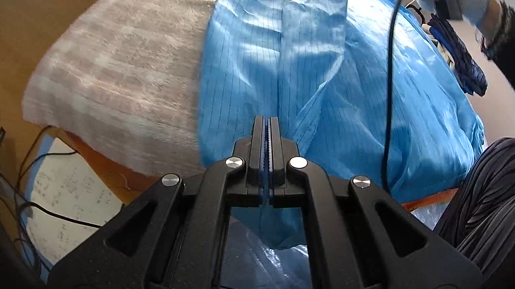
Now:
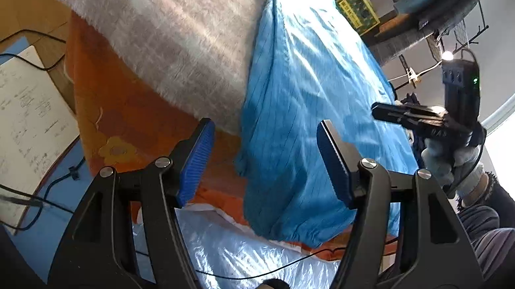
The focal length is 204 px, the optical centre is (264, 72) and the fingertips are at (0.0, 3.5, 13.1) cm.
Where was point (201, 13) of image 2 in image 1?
[135, 75]
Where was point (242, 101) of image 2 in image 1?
[199, 154]
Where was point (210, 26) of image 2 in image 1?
[146, 84]
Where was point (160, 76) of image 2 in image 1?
[125, 157]
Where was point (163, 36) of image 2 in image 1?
[106, 124]
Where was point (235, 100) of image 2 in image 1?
[192, 156]
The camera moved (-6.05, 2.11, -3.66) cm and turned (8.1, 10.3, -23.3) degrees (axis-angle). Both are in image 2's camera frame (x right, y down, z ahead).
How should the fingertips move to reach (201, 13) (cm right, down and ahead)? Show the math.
In image 1: (135, 75)
Lens distortion: too large to triangulate
Depth ≈ 14.2 cm
Right of the camera ≈ -4.7 cm
Down from the camera ≈ -4.4 cm
From the fingertips = (right, down, depth) - fingertips = (-4.7, -4.4, 14.2) - (0.0, 3.5, 13.1) = (-4.7, -7.9, 1.1) cm
Would closing now pinch that exact spot? no
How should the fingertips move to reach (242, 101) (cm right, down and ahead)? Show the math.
In image 1: (199, 154)
Lens distortion: small
Corrected for the turn = (199, 154) rotated by (-8.1, -10.3, 23.3) degrees = (112, 152)
Shift in x = 112 - 242 = -130 px
Pixels from centre = 112 - 264 = -152 px
Depth = (focal length * move right - pixels from centre * move ahead) / shift = (204 * (-6.05) - (-152) * (-3.66)) / (-130) = (-1234.2 - 556.32) / (-130) = -1790.52 / (-130) = 13.8 cm
Right of the camera = (x - centre x) * depth / focal length = (242 - 264) * 13.8 / 204 = -1.5 cm
Down from the camera = (y - centre y) * depth / focal length = (101 - 72) * 13.8 / 204 = 2.0 cm
From the fingertips = (right, down, depth) - fingertips = (-1.5, 2.0, 13.8) - (0.0, 3.5, 13.1) = (-1.5, -1.5, 0.7) cm
Would closing now pinch that exact spot? maybe
